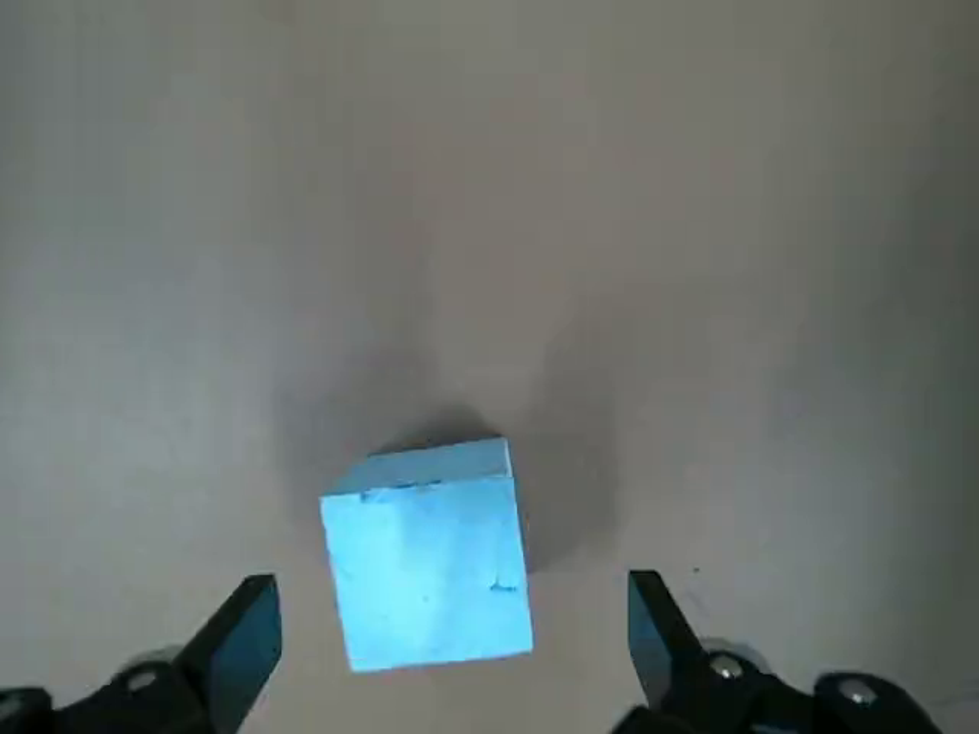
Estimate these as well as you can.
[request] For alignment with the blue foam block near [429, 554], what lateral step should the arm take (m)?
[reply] Estimate: 0.012 meters left.
